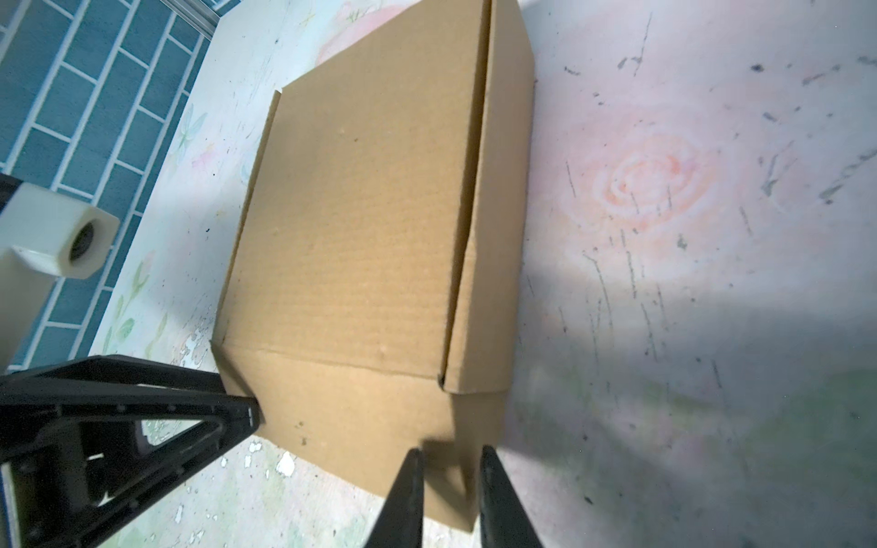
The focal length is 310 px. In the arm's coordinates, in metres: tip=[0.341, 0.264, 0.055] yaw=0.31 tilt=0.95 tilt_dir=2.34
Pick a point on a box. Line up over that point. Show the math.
Box: pixel (367, 326)
Where the gripper would land: (442, 463)
Gap right in the picture ≈ -0.021 m
Gap up in the picture ≈ 0.040 m
Picture right, in the arm's axes = (cos(yaw), sin(yaw)) = (cos(0.31), sin(0.31)) = (0.952, 0.305)
Picture up, in the arm's axes = (-sin(yaw), cos(yaw)) = (-0.305, 0.952)
Move = gap right × picture right + gap up × picture up = -0.021 × (0.952, 0.305) + 0.040 × (-0.305, 0.952) = (-0.032, 0.032) m
Goal = tip + move = (0.341, 0.264) + (-0.032, 0.032) = (0.309, 0.296) m
Length of the move = √((-0.032)² + 0.032²) = 0.045 m
Lined up to begin with (within 0.02 m)? 0.045 ≥ 0.02, so no
